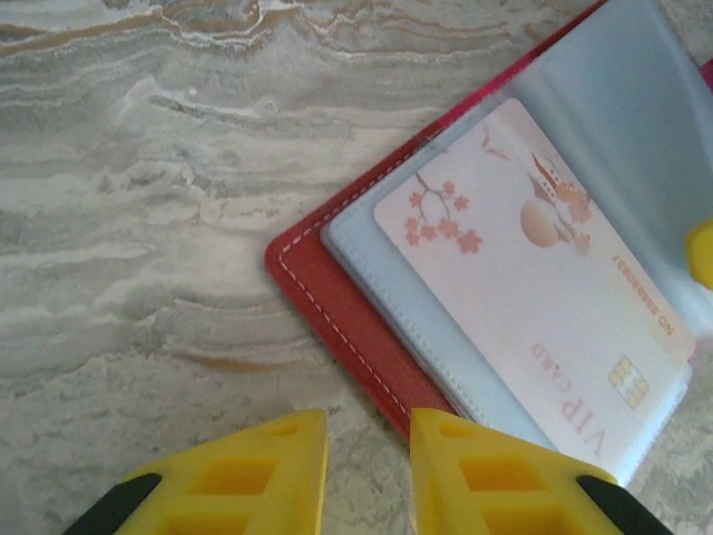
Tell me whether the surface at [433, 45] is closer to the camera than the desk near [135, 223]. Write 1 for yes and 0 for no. 0
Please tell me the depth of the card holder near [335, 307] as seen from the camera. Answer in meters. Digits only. 0.10
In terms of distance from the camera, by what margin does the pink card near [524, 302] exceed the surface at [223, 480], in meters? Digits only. 0.03
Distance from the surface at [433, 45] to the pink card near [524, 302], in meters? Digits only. 0.08
